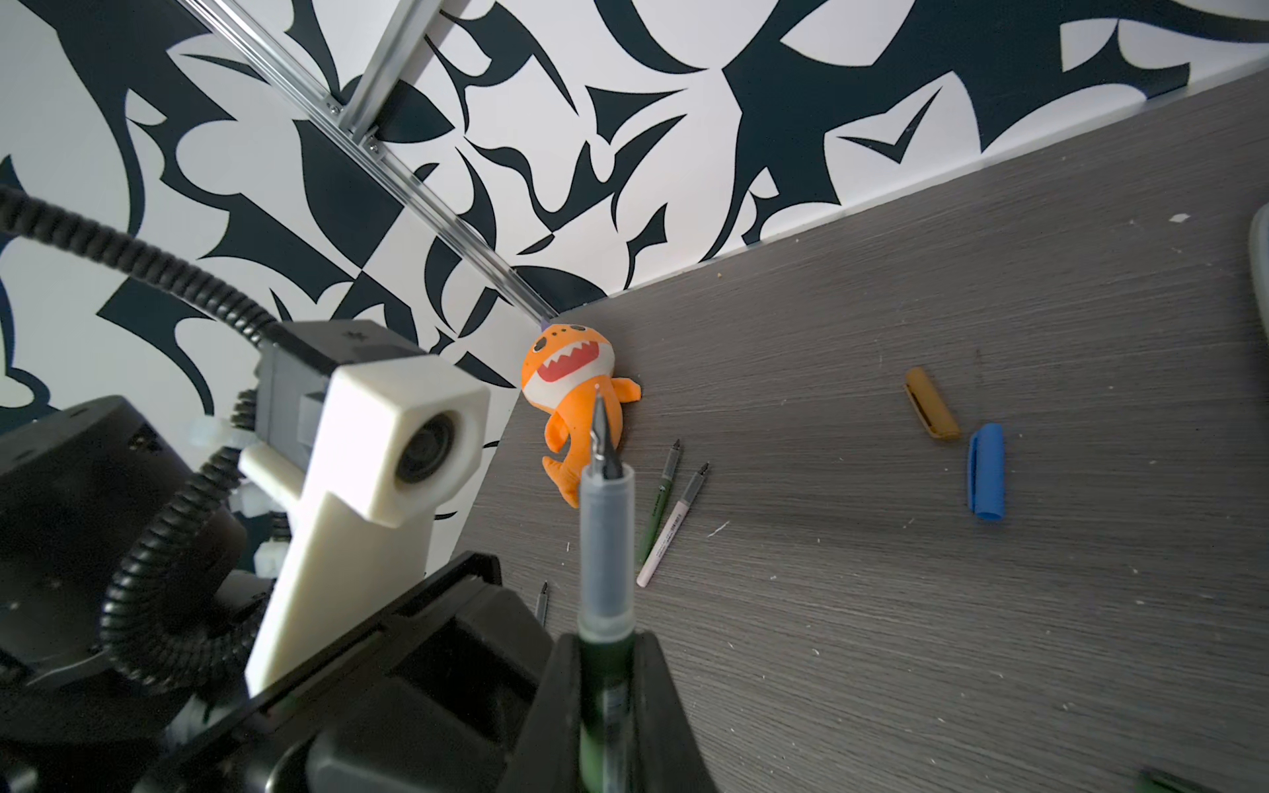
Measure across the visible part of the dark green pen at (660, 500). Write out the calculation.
Actual size ≈ 12.1 cm
Opposite edges: (642, 564), (678, 440)
Size in the image = √((678 − 642)² + (564 − 440)²) = 129 px
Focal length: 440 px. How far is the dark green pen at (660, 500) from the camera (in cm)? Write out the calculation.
Depth = focal length × actual size / size in the image = 440 × 12.1 / 129 = 41.3 cm
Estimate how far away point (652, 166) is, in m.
0.55
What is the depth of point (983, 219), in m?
0.37
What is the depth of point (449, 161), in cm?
65.2
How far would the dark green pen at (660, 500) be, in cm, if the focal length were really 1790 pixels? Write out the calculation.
Depth = focal length × actual size / size in the image = 1790 × 12.1 / 129 = 167.9 cm
